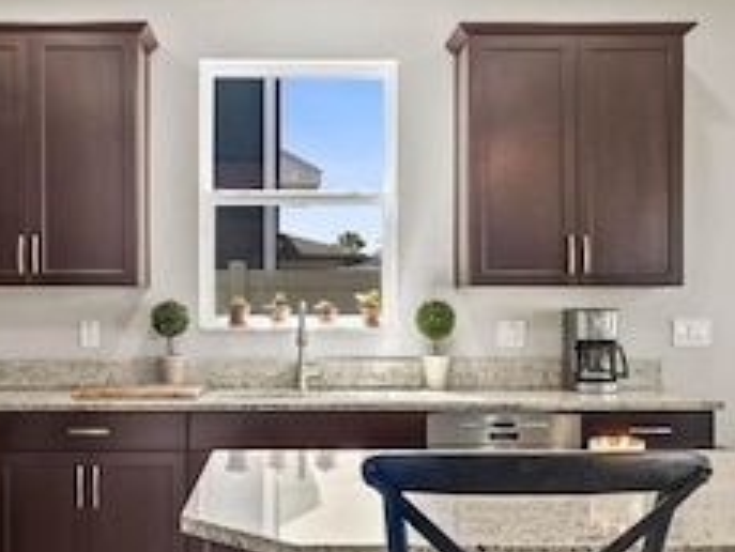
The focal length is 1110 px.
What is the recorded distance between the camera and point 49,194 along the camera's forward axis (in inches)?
182

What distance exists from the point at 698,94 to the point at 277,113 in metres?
1.92

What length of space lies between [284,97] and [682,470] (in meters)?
3.73

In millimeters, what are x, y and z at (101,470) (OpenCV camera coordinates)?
(-1060, 771, 4306)

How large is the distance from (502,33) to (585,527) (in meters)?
3.19

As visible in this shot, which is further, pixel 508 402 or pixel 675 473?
pixel 508 402

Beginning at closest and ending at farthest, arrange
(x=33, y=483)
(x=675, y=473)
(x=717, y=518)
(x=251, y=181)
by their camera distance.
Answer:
(x=675, y=473) < (x=717, y=518) < (x=33, y=483) < (x=251, y=181)

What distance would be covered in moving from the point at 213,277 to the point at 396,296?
0.84 meters

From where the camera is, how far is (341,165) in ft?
16.9

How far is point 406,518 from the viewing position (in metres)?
1.65

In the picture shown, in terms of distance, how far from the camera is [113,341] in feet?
16.3

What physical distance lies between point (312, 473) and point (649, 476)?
1.06 m

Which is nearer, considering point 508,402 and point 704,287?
point 508,402

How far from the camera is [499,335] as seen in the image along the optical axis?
512 centimetres

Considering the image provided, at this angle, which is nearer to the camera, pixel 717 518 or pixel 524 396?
pixel 717 518

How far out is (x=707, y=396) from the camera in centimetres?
518

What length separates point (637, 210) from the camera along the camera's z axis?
484 centimetres

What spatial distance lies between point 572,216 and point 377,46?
1184 millimetres

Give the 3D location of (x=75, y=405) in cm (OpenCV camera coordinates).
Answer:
(-116, 52, 431)

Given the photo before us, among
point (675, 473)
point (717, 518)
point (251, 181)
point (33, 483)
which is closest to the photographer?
point (675, 473)

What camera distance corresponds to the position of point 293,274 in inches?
202

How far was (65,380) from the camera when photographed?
4.93 meters

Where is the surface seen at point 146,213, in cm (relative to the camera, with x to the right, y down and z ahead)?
(-98, -27, 484)
